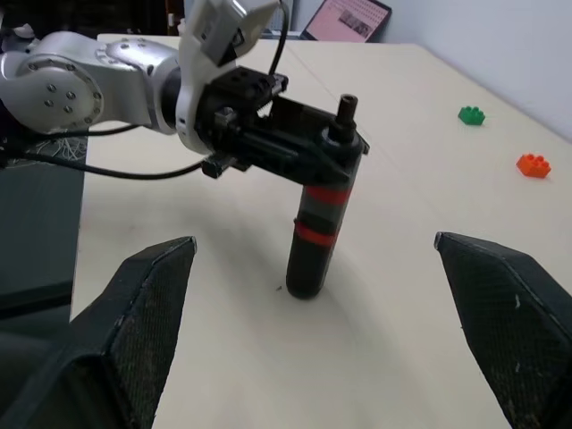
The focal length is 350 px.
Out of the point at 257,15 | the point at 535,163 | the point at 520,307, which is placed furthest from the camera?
the point at 535,163

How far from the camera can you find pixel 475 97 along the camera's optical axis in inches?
28.54

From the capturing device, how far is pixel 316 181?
213 millimetres

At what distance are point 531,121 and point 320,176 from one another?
67.9cm

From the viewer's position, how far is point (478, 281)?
8.0cm

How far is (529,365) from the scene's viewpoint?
64mm

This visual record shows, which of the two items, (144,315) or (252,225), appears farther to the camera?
(252,225)

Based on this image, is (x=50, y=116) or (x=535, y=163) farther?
(x=535, y=163)

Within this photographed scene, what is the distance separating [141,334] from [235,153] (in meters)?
0.17

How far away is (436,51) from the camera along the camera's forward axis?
0.87 meters

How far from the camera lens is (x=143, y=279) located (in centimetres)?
7.0

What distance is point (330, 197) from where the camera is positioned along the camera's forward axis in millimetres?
227

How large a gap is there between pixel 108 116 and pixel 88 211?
12.7 cm

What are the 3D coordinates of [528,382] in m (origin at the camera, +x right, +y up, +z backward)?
(0.047, -0.031, -0.065)

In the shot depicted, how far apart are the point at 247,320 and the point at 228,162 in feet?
0.44

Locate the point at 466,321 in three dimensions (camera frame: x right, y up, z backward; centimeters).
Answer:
(4.7, -2.6, -8.6)

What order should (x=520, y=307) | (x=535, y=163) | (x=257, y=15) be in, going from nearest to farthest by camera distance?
1. (x=520, y=307)
2. (x=257, y=15)
3. (x=535, y=163)

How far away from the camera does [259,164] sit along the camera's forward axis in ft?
0.73

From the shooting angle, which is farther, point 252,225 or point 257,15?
point 252,225

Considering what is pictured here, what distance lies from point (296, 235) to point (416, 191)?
25.0cm

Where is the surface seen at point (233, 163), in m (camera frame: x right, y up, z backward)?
(-0.030, 0.035, -0.234)

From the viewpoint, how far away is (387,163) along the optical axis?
490 mm

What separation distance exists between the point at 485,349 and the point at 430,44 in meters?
1.00
